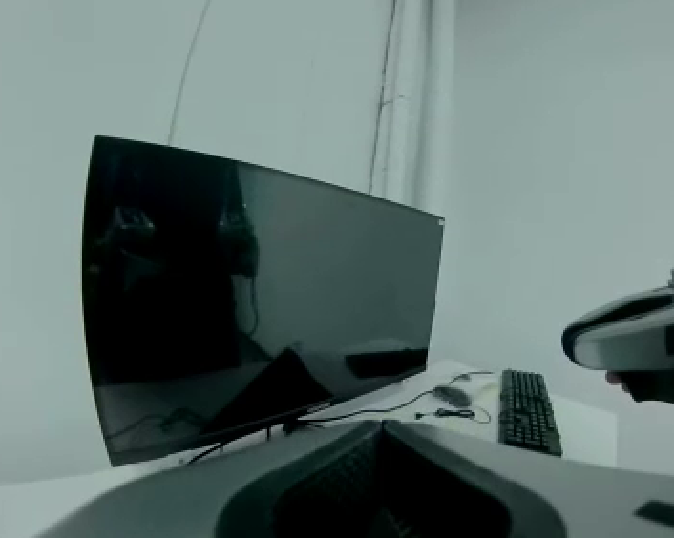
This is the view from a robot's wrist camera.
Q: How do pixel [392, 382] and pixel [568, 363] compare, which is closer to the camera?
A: pixel [392, 382]
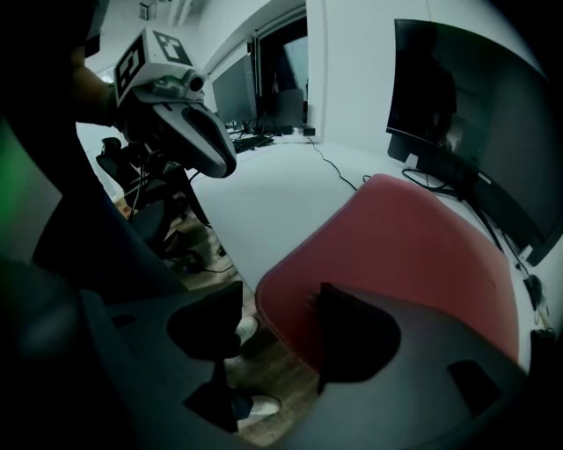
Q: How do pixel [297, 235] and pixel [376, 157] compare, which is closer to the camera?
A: pixel [297, 235]
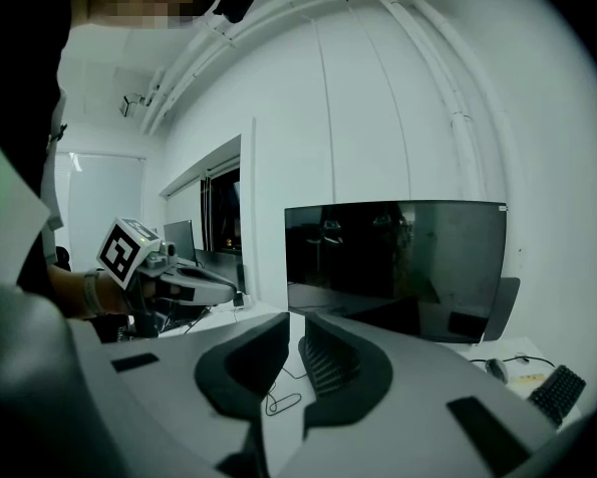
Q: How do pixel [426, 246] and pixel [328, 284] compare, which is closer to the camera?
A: pixel [426, 246]
